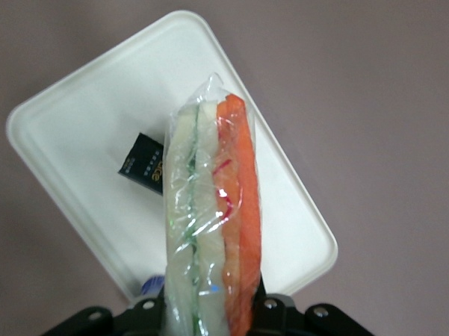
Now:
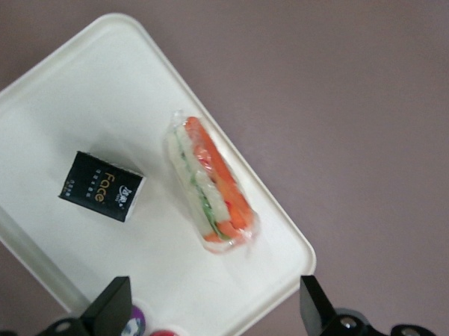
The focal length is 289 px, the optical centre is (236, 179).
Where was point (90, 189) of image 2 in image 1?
[148, 168]
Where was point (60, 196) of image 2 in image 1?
[119, 171]
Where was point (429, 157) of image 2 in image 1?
[447, 170]
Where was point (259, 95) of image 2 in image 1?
[304, 99]
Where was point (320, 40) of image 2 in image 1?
[364, 55]
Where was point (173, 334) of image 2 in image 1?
hidden
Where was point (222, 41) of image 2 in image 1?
[276, 46]
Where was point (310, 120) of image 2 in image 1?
[346, 126]
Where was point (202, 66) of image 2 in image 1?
[256, 67]
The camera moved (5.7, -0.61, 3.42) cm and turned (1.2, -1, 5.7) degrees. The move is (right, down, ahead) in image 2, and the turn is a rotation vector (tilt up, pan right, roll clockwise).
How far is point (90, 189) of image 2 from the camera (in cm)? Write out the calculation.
Match in image 1: (148, 168)
Lens distortion: small
Corrected for the turn = (148, 168) rotated by (-1.2, 1, -5.7) degrees = (153, 183)
Disparity in x = 153 - 90 = 63 px
Pixels from centre = 153 - 236 = -83 px
Depth = (focal length * move right - pixels from centre * move ahead) / disparity = (289 * 5.7 - (-83) * 3.42) / 63 = (1647.3 - (-283.86)) / 63 = 1931.16 / 63 = 30.7 cm
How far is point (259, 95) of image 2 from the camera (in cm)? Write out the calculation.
Match in image 1: (304, 99)
Lens distortion: small
Corrected for the turn = (304, 99) rotated by (-1.2, 1, -5.7) degrees = (301, 99)
Disparity in x = 301 - 259 = 42 px
Pixels from centre = 301 - 236 = 65 px
Depth = (focal length * move right - pixels from centre * move ahead) / disparity = (289 * 5.7 - 65 * 3.42) / 42 = (1647.3 - 222.3) / 42 = 1425 / 42 = 33.9 cm
